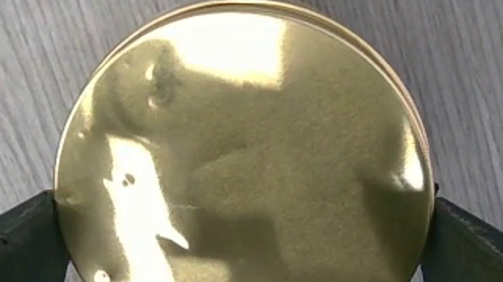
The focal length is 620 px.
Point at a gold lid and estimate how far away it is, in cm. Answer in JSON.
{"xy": [245, 190], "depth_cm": 13.0}
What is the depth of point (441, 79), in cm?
20.8
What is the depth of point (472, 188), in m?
0.217
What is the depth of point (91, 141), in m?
0.130
